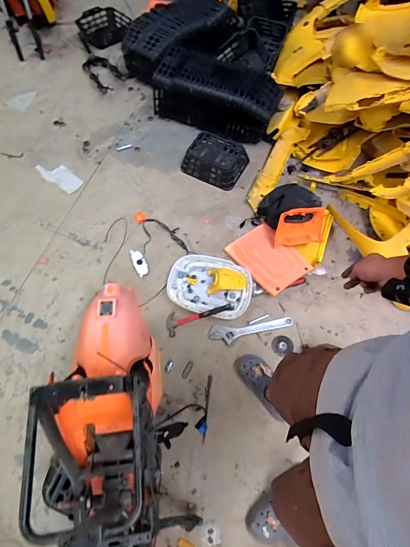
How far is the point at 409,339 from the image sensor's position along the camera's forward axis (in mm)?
432

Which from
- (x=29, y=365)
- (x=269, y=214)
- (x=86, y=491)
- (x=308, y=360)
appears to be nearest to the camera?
(x=308, y=360)

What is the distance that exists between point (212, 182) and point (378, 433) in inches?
57.48

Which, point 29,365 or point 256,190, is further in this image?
point 256,190

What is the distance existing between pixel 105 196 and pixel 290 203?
90.2cm

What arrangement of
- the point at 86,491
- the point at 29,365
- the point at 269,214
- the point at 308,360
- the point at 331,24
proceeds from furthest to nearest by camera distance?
1. the point at 331,24
2. the point at 269,214
3. the point at 29,365
4. the point at 86,491
5. the point at 308,360

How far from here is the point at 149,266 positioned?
1.44 metres

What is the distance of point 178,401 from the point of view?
3.940ft

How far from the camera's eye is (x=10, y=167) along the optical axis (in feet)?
5.55

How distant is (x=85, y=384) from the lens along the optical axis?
0.65 m

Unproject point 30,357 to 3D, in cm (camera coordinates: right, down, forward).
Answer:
(-68.6, 33.1, 126.3)

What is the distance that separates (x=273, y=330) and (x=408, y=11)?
171.7 cm

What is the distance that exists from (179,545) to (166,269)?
0.99 meters

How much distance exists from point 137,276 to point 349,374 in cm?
108.7

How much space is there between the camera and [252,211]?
1.57 m

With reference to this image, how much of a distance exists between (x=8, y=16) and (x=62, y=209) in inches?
57.95

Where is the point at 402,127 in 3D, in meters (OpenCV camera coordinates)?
(0.949, -0.704, 1.543)

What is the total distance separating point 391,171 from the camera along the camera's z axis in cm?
156.6

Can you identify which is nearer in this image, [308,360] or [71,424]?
[308,360]

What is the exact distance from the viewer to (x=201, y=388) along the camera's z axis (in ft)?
3.98

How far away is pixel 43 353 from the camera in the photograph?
1.27 meters

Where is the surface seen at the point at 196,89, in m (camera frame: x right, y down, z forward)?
(-0.042, -0.946, 1.645)
